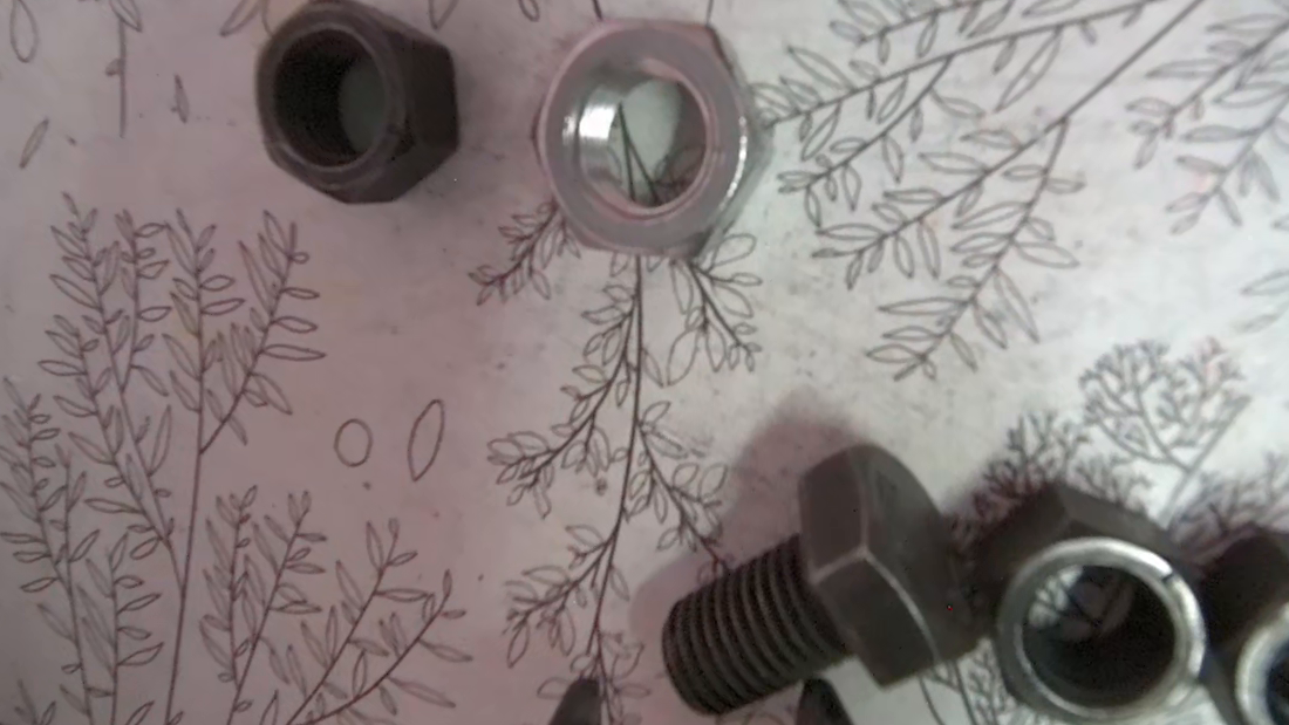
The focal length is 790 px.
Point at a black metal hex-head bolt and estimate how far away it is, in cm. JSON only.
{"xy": [858, 589], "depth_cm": 7.7}
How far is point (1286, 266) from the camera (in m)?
0.082
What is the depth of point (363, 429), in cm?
10.6
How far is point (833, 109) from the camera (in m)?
0.089
